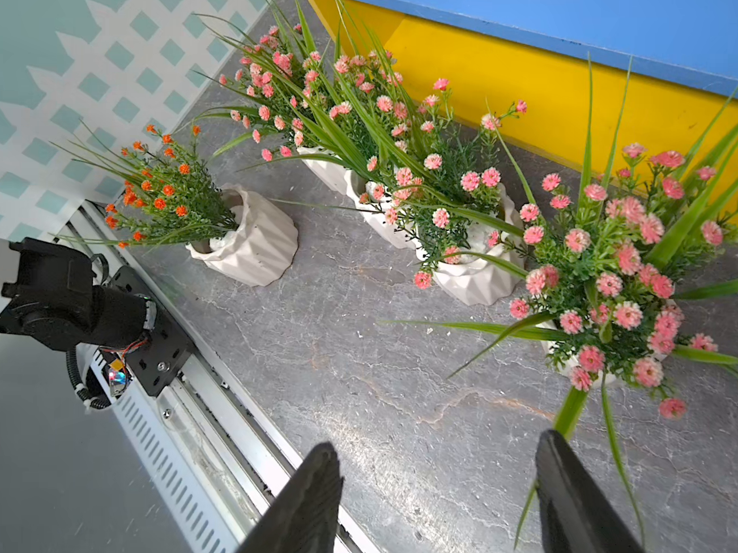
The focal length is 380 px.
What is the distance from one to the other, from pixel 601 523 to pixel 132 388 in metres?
0.570

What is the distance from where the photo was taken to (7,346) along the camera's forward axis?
0.680 meters

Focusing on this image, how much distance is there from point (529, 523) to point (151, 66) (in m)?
0.806

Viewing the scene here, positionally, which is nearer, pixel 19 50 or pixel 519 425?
pixel 519 425

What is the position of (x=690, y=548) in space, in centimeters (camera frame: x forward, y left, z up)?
(23.1, -21.3, -16.9)

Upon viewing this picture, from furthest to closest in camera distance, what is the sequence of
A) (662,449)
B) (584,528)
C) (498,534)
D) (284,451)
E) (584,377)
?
1. (284,451)
2. (498,534)
3. (662,449)
4. (584,377)
5. (584,528)

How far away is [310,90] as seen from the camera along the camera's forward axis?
0.968 feet

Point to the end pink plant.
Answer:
[612, 279]

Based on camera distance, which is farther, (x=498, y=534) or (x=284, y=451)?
(x=284, y=451)

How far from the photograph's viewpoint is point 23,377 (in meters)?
0.635

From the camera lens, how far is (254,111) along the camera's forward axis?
344mm

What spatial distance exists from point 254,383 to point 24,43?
0.548 m

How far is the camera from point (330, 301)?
42.7 cm

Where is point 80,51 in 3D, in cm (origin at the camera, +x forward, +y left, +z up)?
(62.4, 42.1, 31.3)

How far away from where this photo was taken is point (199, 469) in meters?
0.437

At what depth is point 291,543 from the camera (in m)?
0.068

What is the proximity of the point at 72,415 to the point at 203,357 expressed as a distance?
20.0 centimetres

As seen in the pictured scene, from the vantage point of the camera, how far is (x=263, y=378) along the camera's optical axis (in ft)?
1.437
